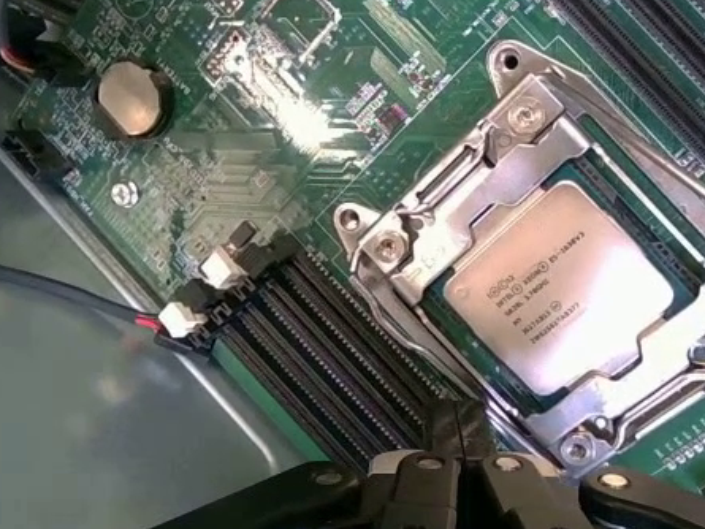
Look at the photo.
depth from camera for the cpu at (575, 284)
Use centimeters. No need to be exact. 14 cm.
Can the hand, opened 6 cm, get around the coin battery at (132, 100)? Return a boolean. True
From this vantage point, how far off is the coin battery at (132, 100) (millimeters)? 169 mm.
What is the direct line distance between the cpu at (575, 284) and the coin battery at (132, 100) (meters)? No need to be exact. 0.13 m.
